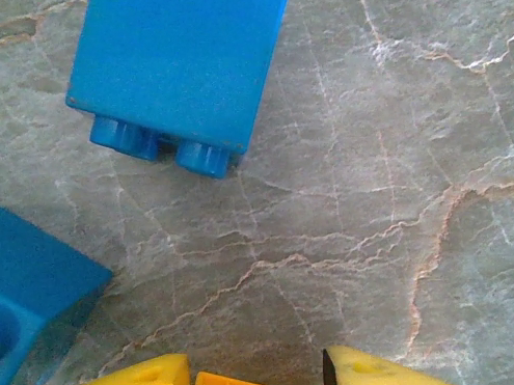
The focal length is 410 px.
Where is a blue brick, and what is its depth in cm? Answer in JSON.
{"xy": [172, 59], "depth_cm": 6.8}
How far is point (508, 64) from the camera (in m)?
0.104
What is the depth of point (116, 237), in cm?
10.0
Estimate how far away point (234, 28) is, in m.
0.068
